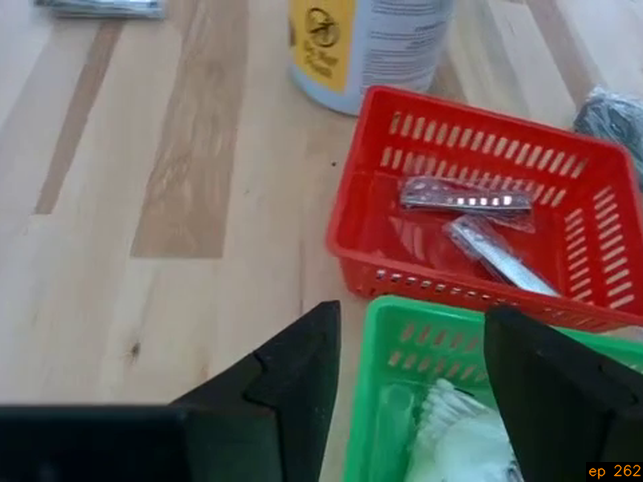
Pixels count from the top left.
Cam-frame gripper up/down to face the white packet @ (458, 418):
down
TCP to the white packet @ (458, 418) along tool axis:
5.1 centimetres
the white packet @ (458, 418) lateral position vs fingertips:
2.7 centimetres right
